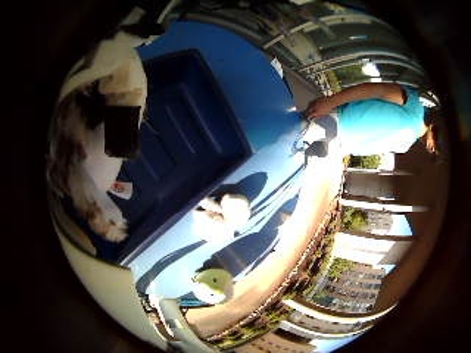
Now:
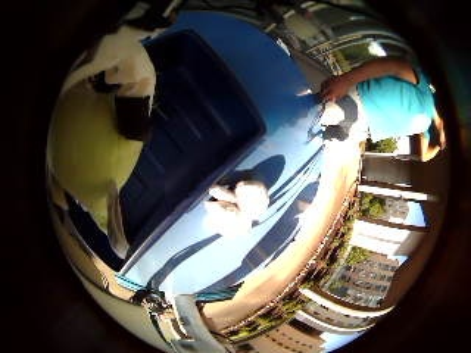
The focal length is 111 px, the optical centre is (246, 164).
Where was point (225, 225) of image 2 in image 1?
[211, 233]
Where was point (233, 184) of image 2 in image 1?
[219, 196]
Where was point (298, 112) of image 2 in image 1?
[283, 132]
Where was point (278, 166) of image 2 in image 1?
[261, 181]
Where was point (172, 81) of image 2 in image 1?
[173, 95]
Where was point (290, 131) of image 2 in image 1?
[275, 148]
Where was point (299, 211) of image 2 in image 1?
[280, 223]
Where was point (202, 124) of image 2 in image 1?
[196, 140]
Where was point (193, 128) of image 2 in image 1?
[187, 143]
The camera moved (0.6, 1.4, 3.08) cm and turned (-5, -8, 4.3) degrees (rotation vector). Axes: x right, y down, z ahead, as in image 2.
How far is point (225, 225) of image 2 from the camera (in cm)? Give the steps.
Same point in image 1: (211, 233)
Lens distortion: too large to triangulate
Estimated depth ≈ 18.7 cm
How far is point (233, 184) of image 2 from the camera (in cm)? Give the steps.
Same point in image 1: (219, 196)
Lens distortion: small
Corrected for the turn = (219, 196) rotated by (5, 8, -4.3) degrees = (237, 186)
Shift in x = 237 - 233 = 4 px, too small to triangulate
Estimated depth ≈ 26.4 cm
